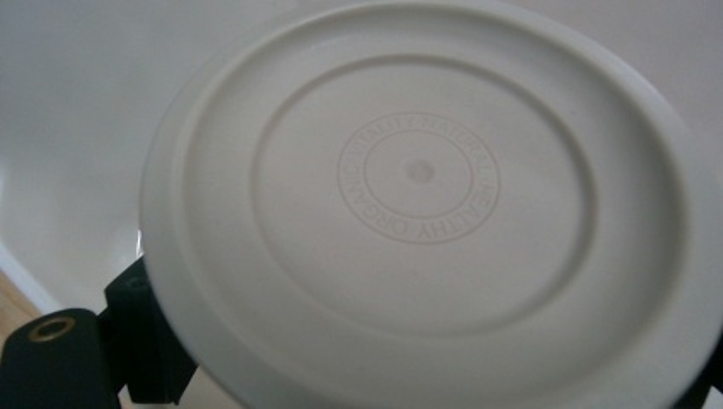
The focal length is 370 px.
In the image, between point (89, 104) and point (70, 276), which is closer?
point (70, 276)

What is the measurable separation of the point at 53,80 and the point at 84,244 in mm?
102

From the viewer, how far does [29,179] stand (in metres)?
0.16

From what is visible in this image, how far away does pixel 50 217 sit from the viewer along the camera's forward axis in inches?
5.93

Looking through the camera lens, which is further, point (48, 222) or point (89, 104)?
point (89, 104)

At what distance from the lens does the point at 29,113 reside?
7.01 inches

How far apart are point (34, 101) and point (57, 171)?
50 mm

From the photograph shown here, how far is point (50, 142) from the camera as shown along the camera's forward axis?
0.17m

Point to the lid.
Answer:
(418, 195)

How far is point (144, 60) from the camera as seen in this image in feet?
0.64

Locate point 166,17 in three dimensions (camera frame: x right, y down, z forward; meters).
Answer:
(-0.112, -0.107, 0.211)

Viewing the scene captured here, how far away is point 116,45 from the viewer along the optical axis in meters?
0.20

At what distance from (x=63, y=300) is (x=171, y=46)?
0.14 m

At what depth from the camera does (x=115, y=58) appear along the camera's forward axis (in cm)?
19.6

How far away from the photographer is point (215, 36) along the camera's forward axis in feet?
0.67

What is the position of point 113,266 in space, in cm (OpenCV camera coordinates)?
(-9.4, 2.4, 13.9)
